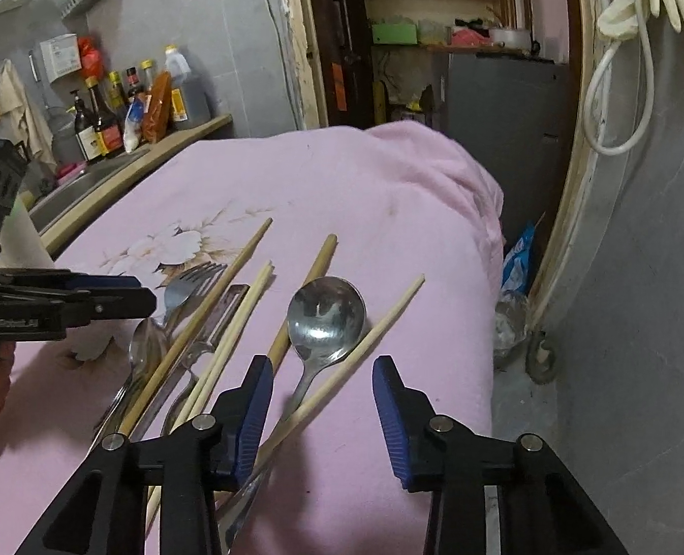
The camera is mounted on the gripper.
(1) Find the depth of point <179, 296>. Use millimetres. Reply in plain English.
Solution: Along the camera's viewing axis, point <179, 296> is 209 mm out.
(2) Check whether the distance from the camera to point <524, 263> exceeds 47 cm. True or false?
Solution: True
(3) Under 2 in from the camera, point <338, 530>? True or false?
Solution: False
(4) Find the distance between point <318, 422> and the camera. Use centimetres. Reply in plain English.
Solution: Point <318, 422> is at a depth of 13.3 cm.
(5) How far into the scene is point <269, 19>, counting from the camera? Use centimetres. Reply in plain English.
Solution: Along the camera's viewing axis, point <269, 19> is 54.4 cm out.
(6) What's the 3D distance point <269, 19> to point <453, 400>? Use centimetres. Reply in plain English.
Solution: Between point <269, 19> and point <453, 400>, the distance is 82.3 cm.
